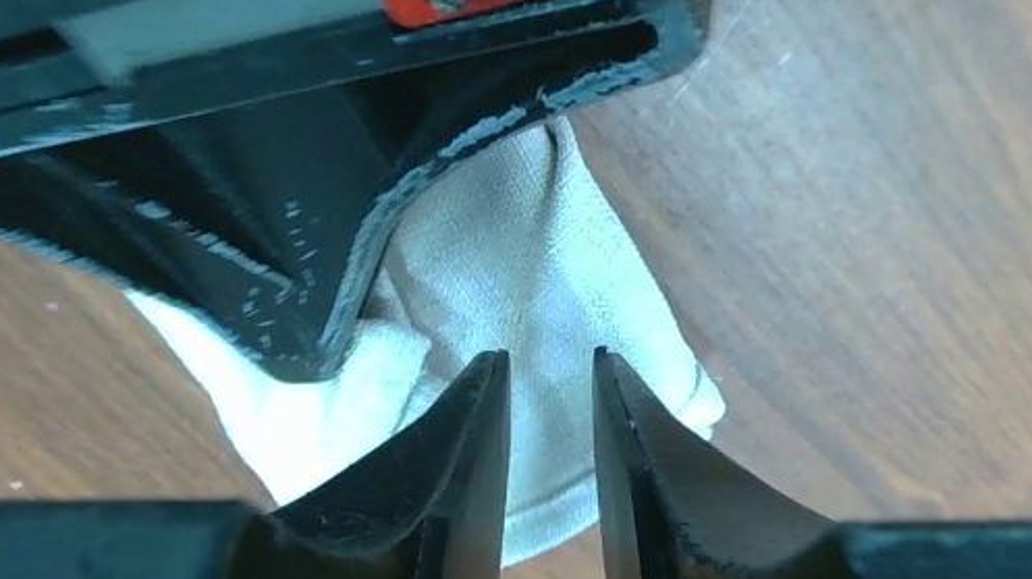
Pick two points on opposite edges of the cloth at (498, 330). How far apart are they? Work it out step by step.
Physical size ≈ 9.4 cm
Edges: (252, 469), (639, 251)
Apparent size = √((639 − 252)² + (469 − 251)²) = 444 px
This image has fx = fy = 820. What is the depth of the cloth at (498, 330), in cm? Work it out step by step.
Depth = focal length × physical size / apparent size = 820 × 9.4 / 444 = 17.4 cm
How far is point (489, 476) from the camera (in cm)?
12.1
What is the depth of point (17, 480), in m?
0.189
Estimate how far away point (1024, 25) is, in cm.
16.3
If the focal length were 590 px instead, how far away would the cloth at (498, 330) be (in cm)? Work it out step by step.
Depth = focal length × physical size / apparent size = 590 × 9.4 / 444 = 12.5 cm
